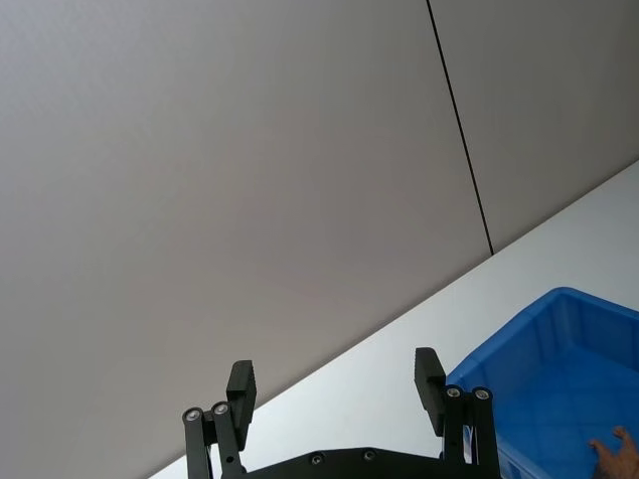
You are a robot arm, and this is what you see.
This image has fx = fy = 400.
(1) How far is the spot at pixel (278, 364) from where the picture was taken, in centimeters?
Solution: 50.2 centimeters.
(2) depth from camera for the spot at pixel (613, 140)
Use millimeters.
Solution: 626 millimeters.
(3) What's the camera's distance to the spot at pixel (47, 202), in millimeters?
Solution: 365 millimeters.
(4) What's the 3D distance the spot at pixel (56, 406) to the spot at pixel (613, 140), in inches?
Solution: 33.2 inches.
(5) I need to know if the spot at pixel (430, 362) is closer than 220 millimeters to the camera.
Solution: Yes.
